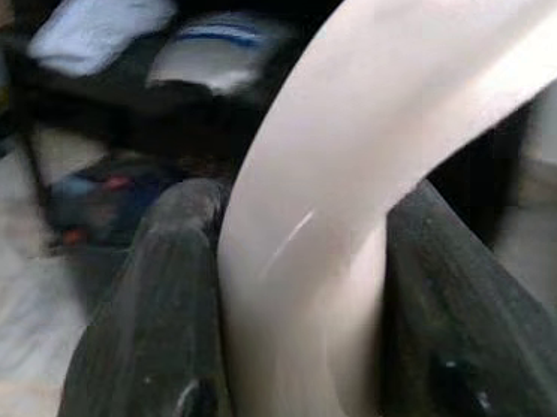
> Is distance camera to the surface at [390, 292] smaller than 5 cm? Write 1 for yes and 0 for no.
0
> From where the camera sits, does the surface at [372, 239] lie nearer than the surface at [92, 195]? Write 1 for yes and 0 for no.
1
> The surface at [264, 351] or the surface at [87, 2]: which one is farther away from the camera?
The surface at [87, 2].
> Check if the surface at [318, 313] is closer to camera than the surface at [231, 20]. Write 1 for yes and 0 for no.
1
> I need the actual distance from the surface at [92, 195] to the surface at [264, 351], not the on-screen one. Use centimeters.
97.6 cm.
